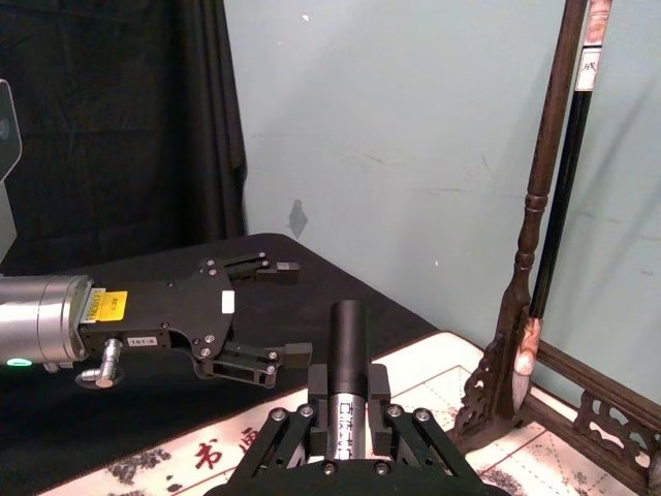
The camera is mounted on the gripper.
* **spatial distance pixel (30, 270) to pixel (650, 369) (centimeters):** 90.9
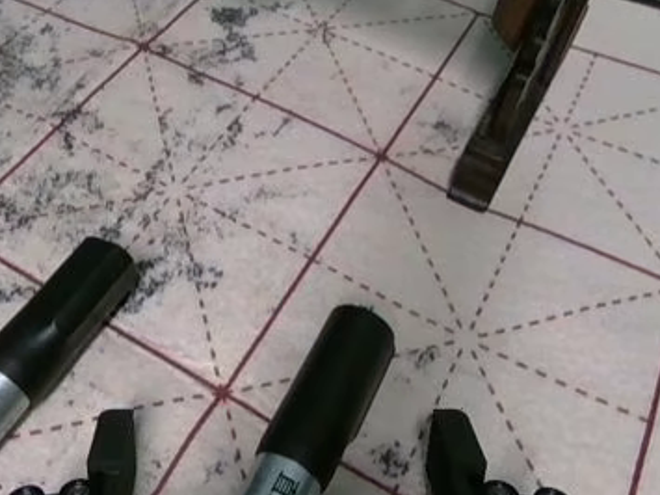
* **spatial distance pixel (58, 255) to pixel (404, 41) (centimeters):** 15.7
